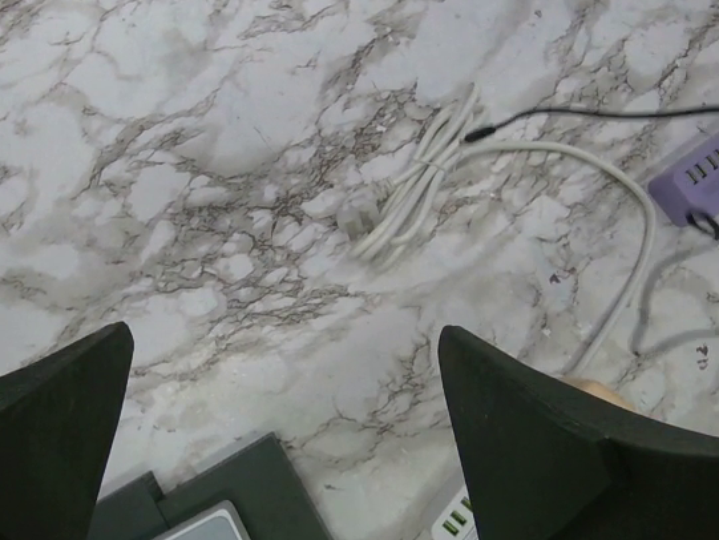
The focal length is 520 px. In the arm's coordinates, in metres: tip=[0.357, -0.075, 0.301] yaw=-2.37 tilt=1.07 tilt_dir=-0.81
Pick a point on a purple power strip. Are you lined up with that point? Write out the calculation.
Purple power strip: at (694, 185)
Going straight down, the gripper lands at: (295, 362)
Gap right in the image ≈ 0.326 m
Gap up in the image ≈ 0.139 m
Image right, in the arm's axes = (cos(yaw), sin(yaw)) = (cos(-2.37), sin(-2.37)) = (-0.717, -0.697)
Image up, in the arm's axes = (-sin(yaw), cos(yaw)) = (0.697, -0.717)
Move = gap right * image right + gap up * image up = 0.326 * (-0.717, -0.697) + 0.139 * (0.697, -0.717) = (-0.137, -0.327) m
Goal = tip + move = (0.357, -0.075) + (-0.137, -0.327) = (0.220, -0.402) m
Length of the move = sqrt((-0.137)^2 + (-0.327)^2) = 0.355 m
Lined up (within 0.02 m)? 0.355 >= 0.02, so no
